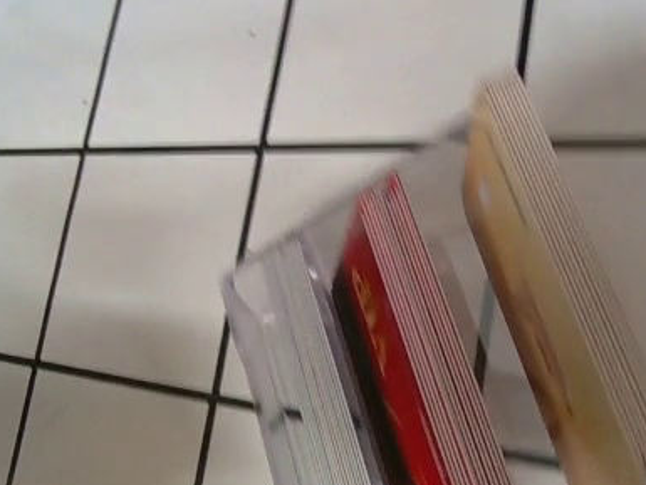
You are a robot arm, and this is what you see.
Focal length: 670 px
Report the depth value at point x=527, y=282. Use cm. 14.5 cm.
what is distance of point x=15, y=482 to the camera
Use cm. 28.5 cm.
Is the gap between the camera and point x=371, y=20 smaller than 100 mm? Nope.
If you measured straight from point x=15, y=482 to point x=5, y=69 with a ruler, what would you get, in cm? 21.1 cm.
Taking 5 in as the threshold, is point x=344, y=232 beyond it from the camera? Yep.
